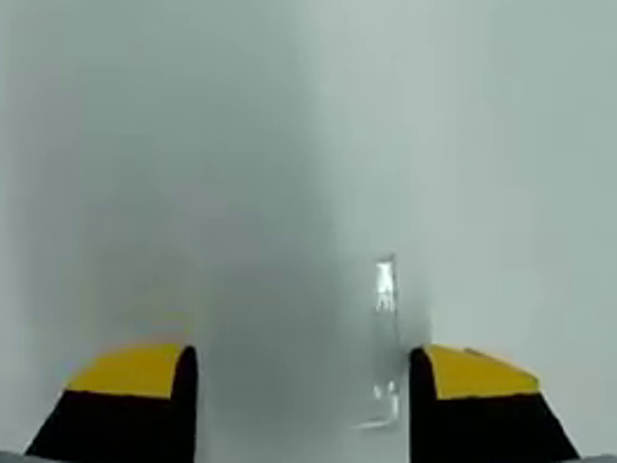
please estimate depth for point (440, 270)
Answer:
approx. 130 mm
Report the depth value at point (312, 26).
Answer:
approx. 128 mm
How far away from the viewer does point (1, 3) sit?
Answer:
approx. 126 mm
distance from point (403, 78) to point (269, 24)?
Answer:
approx. 40 mm
